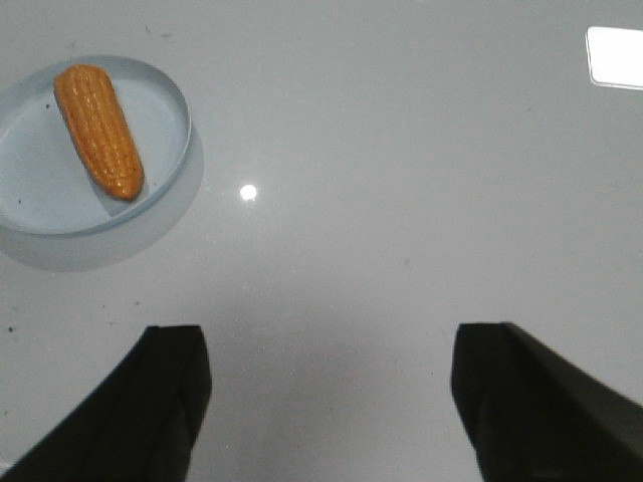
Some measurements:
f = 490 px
The z-distance from the camera to the plate is 16 in.
